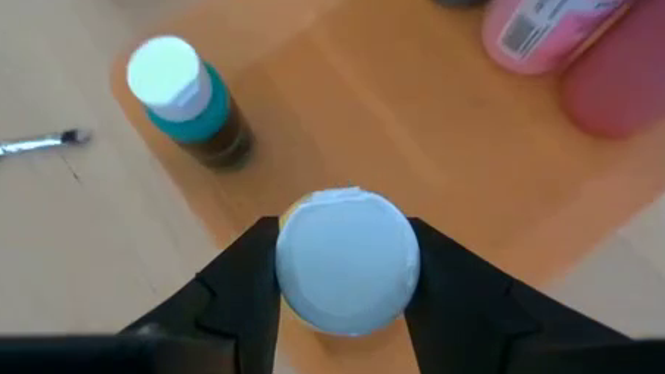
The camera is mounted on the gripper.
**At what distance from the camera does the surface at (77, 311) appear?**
248mm.

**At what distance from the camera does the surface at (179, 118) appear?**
178mm.

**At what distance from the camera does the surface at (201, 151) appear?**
214mm.

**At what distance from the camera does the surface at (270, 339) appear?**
88mm.

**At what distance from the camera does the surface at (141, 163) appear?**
263mm.

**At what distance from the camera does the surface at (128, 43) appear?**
276mm.

